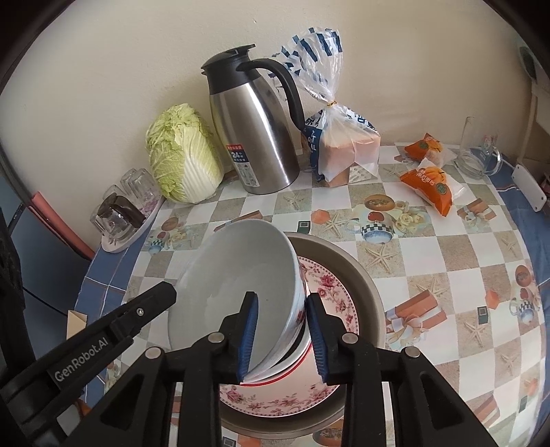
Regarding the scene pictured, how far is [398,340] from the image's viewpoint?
0.661ft

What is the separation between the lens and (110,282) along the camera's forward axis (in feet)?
1.280

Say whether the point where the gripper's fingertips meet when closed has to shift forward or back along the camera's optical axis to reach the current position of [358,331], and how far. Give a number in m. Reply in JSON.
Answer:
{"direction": "forward", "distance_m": 0.047}

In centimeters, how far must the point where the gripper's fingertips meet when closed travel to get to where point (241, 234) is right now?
6.1

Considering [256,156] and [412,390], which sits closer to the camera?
[412,390]

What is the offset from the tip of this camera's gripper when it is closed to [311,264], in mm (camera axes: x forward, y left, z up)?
(102, -35, 12)

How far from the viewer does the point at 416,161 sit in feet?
1.155

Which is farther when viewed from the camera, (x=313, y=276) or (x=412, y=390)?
(x=313, y=276)

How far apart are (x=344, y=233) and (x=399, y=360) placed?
25.2cm

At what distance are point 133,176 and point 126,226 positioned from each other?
0.479 feet

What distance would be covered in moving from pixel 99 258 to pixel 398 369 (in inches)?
28.10

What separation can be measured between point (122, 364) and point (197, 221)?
0.331 meters

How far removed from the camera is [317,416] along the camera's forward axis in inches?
5.37

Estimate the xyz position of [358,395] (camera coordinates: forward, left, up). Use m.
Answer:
(0.048, -0.024, -0.046)

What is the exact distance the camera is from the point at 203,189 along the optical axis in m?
0.398

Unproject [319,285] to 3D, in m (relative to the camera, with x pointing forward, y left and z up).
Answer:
(0.230, -0.046, -0.048)

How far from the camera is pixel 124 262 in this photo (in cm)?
41.2

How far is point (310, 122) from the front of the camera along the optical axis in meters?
0.324

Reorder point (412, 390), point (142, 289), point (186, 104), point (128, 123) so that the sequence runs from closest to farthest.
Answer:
point (412, 390) < point (186, 104) < point (142, 289) < point (128, 123)

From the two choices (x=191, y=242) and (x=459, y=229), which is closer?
(x=459, y=229)

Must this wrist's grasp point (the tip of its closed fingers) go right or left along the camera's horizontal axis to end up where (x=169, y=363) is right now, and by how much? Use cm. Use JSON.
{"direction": "left", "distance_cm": 4.4}

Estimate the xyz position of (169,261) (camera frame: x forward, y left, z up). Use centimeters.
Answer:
(37.0, 21.1, -3.7)

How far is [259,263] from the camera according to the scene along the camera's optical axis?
6.27 inches

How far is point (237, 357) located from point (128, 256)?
1.629 feet

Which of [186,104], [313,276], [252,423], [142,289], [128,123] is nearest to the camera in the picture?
[252,423]

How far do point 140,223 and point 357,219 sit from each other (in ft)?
1.598

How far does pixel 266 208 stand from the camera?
1.241 ft
